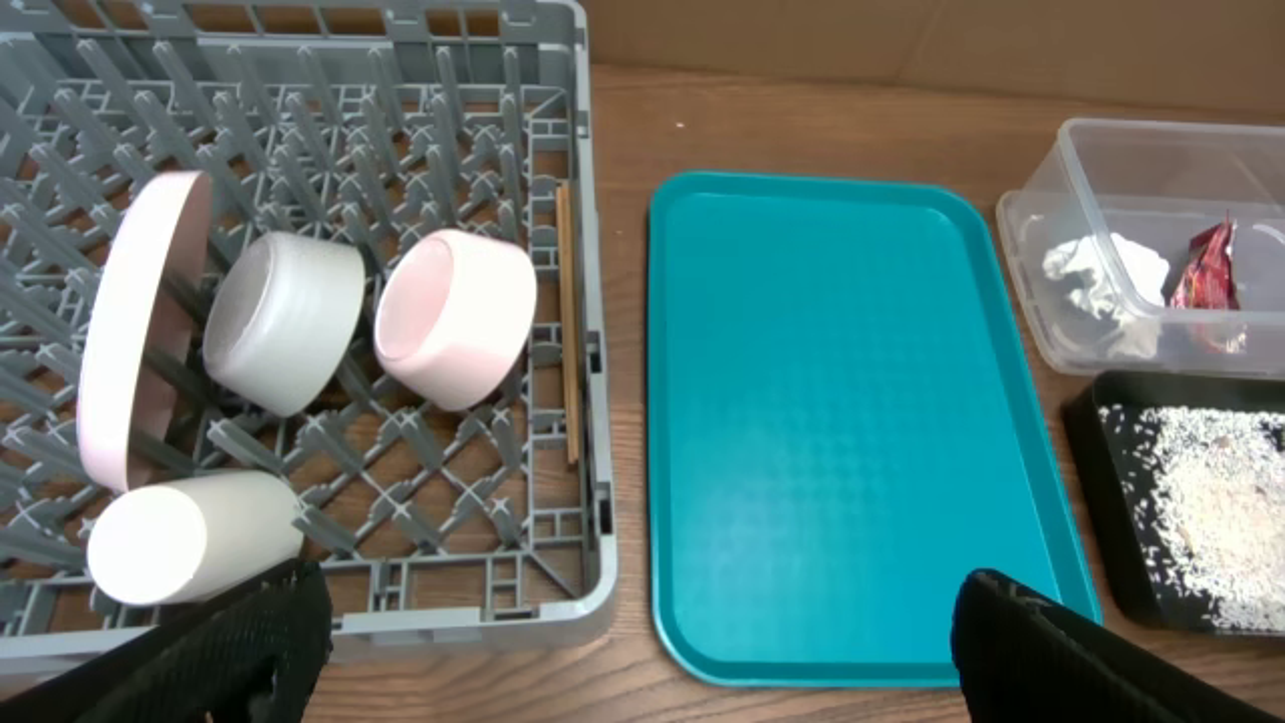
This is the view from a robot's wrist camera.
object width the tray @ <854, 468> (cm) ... 30.1
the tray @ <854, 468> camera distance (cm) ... 47.7
